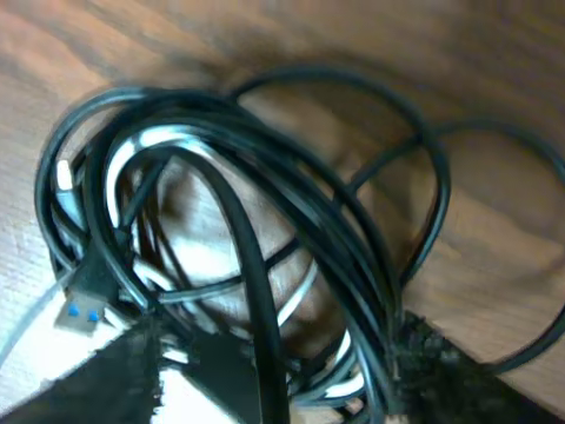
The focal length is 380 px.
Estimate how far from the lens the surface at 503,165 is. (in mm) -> 146
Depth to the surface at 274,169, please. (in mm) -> 123
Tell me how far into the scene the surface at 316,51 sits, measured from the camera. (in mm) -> 136
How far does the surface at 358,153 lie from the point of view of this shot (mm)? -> 144
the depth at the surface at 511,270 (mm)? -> 155
